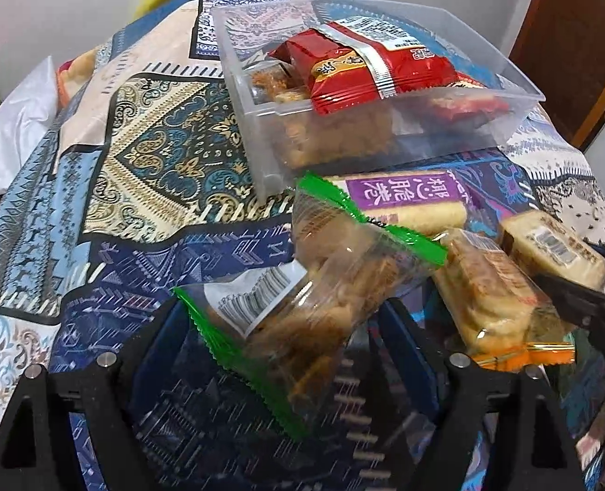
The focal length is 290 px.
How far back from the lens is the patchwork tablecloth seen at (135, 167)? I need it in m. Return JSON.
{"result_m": 0.193}
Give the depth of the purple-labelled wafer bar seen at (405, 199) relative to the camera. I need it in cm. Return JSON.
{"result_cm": 15.2}
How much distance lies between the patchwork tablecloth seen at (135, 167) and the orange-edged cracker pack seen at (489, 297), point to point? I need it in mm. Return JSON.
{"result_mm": 242}
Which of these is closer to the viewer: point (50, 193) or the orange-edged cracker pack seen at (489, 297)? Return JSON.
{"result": "orange-edged cracker pack seen at (489, 297)"}
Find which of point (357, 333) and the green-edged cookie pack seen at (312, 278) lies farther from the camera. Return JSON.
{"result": "point (357, 333)"}
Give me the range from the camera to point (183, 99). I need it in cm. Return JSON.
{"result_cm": 22.5}
